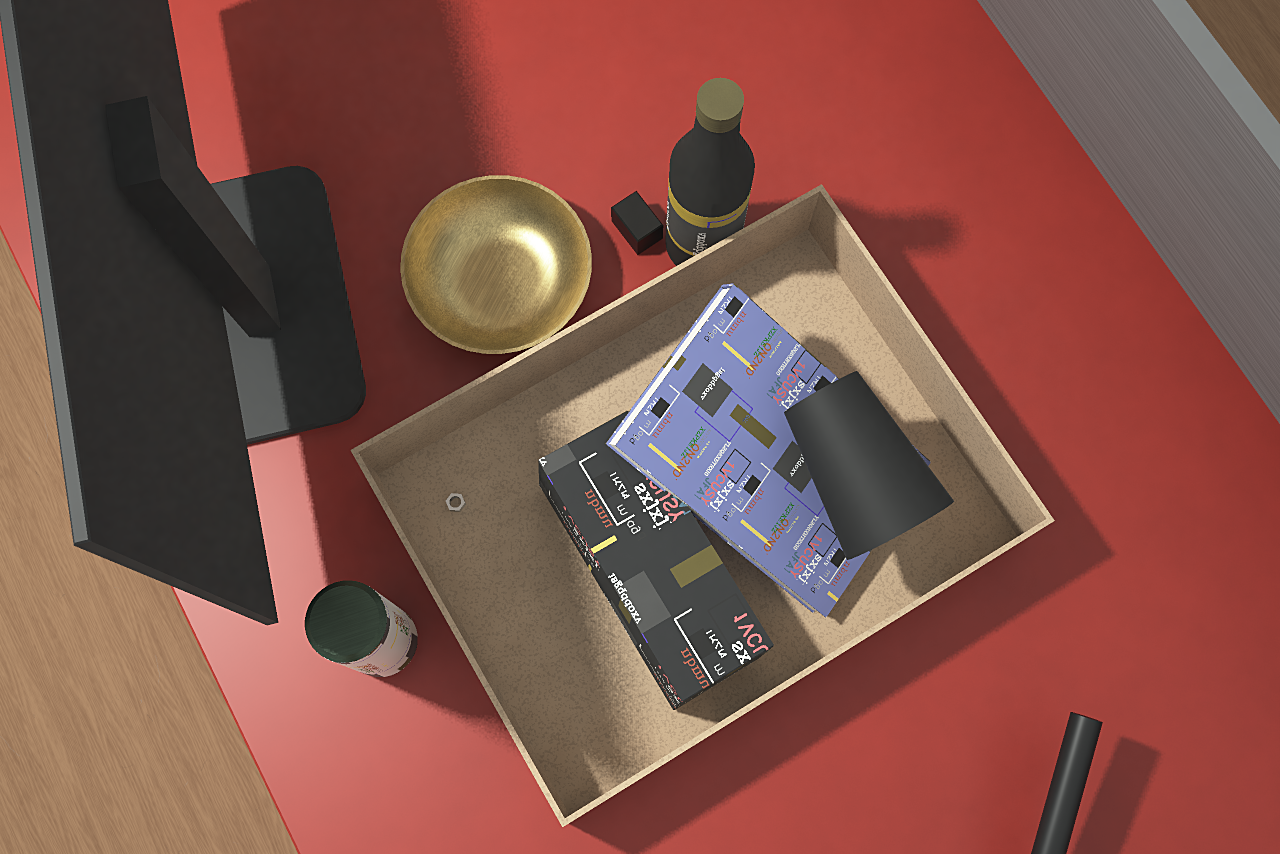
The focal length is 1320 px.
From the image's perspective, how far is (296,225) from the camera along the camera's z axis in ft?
3.460

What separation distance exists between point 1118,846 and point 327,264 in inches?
28.96

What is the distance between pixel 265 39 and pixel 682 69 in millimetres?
351

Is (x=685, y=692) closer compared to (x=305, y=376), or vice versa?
(x=685, y=692)

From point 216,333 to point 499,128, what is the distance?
0.986 feet

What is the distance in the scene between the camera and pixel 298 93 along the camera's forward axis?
3.594 feet

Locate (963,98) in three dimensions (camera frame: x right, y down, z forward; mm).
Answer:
(268, -272, 1096)

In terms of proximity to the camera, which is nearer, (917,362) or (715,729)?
(715,729)

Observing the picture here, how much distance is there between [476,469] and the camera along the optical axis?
101.1 cm

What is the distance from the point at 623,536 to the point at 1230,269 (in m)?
0.495

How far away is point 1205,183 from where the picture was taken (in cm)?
95.9

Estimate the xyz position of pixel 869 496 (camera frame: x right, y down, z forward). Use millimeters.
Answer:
(153, 46, 879)

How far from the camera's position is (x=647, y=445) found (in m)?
0.908

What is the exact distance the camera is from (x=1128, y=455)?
1018mm

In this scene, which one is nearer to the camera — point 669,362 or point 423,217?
point 669,362

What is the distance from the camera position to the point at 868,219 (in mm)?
1068

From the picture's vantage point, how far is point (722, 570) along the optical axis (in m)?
0.921

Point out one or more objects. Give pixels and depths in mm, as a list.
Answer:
- bowl (496, 264): 1053 mm
- box (652, 567): 919 mm
